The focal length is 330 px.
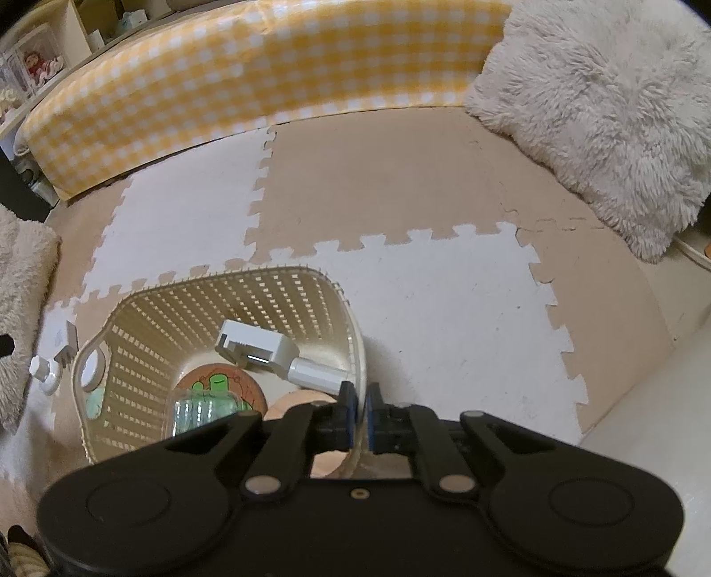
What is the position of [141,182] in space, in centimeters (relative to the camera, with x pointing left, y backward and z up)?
(38.9, -45.6, 21.9)

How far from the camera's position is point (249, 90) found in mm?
400

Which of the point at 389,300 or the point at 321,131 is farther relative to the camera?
the point at 321,131

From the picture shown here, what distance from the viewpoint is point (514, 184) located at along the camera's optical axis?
1.144 ft

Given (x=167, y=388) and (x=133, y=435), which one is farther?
(x=167, y=388)

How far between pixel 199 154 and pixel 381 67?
32.4cm

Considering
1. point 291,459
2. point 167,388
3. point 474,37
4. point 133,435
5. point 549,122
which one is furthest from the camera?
point 474,37

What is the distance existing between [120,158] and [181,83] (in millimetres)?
211

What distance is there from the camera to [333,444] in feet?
0.300

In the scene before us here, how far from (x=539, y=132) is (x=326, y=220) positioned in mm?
281

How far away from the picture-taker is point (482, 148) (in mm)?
388

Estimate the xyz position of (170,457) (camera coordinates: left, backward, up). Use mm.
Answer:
(40, -56, -31)

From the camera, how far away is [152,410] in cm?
23.1

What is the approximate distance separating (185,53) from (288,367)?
452 mm

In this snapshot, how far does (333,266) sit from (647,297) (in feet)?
1.117

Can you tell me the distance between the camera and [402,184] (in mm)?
362

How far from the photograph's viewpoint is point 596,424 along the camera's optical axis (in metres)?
0.207

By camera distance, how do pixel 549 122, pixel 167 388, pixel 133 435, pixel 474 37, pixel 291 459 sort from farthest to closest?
pixel 474 37, pixel 549 122, pixel 167 388, pixel 133 435, pixel 291 459

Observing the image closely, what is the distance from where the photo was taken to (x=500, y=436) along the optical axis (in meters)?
0.073

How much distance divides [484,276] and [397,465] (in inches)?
7.12

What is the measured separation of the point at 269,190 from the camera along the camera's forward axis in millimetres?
384

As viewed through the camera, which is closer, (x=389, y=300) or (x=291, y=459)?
(x=291, y=459)

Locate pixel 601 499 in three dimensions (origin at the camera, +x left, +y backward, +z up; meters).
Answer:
(-0.043, -0.041, -0.035)
